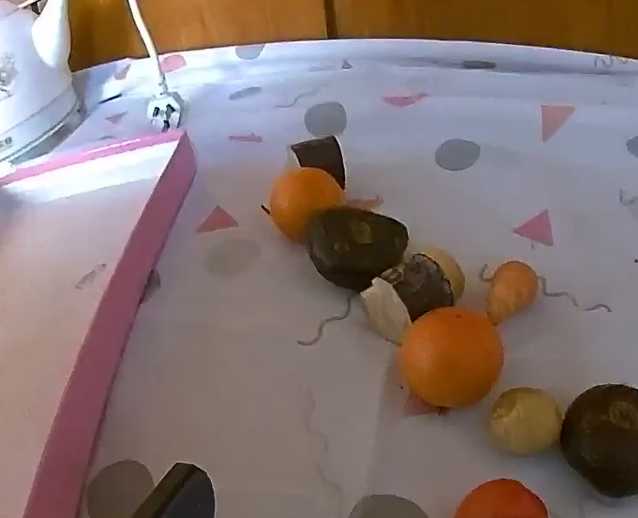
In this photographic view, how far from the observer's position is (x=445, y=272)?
22.3 cm

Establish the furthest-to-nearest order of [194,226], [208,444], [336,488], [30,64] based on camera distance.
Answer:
[30,64] > [194,226] > [208,444] > [336,488]

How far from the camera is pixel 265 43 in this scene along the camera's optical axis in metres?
0.515

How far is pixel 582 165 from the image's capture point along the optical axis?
1.016 feet

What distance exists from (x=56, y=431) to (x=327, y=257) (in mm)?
140

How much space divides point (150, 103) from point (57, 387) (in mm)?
284

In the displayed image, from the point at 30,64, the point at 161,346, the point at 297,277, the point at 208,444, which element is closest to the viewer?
the point at 208,444

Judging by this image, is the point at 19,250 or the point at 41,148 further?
the point at 41,148

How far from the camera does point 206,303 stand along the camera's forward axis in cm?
25.4

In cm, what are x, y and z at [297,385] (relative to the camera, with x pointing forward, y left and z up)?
(20.9, 1.0, -5.1)

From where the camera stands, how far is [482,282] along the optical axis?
9.58 inches

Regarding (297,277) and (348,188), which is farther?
(348,188)

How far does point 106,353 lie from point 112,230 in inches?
4.84

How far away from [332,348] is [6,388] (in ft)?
0.558

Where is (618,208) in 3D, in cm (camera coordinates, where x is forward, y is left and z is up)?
(27.5, -17.7, 3.4)

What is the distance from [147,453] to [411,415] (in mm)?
107

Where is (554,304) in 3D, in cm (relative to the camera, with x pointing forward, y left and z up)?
(22.5, -10.9, -2.0)

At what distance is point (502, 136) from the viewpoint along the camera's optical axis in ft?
1.111

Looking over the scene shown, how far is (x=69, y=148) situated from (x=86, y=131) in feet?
0.094

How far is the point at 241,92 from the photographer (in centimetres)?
47.5

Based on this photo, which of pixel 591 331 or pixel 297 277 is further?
pixel 297 277

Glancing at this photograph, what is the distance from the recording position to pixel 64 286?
0.282m

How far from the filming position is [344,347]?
0.728ft
